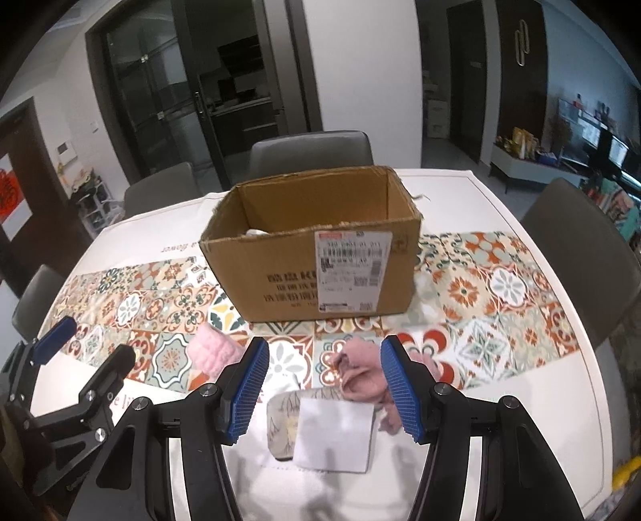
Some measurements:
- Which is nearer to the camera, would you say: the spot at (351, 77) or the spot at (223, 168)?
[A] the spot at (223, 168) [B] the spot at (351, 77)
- B
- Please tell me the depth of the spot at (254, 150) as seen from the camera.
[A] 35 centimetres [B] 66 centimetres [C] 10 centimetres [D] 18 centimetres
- B
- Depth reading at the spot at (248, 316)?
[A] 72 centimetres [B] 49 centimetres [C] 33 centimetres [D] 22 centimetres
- C
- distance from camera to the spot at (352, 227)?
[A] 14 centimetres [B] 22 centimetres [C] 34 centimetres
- B
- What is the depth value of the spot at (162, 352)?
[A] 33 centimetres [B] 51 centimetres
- A
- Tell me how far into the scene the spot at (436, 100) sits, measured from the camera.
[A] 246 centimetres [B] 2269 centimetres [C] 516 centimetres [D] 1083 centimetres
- A
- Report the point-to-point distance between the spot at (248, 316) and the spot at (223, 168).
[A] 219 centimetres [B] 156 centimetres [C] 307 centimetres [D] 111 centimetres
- B
